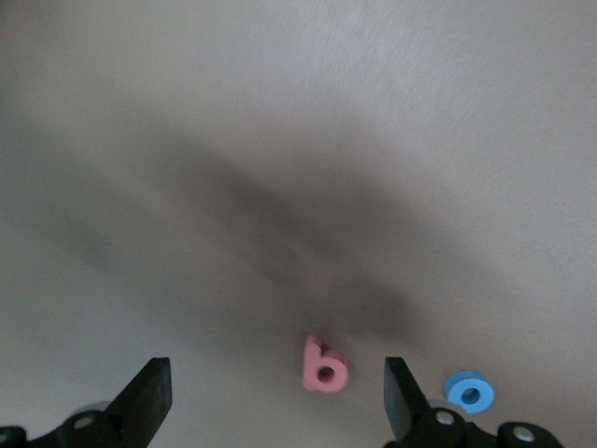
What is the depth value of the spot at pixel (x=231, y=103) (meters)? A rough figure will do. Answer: Around 0.17 meters.
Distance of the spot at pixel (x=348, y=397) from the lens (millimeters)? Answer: 218 millimeters.
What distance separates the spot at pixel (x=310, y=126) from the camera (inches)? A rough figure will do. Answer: 7 inches or so.
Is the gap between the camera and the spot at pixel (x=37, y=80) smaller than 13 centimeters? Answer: no
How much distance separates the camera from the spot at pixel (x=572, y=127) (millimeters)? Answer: Roughly 162 millimeters.
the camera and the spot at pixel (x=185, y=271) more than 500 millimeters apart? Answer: no
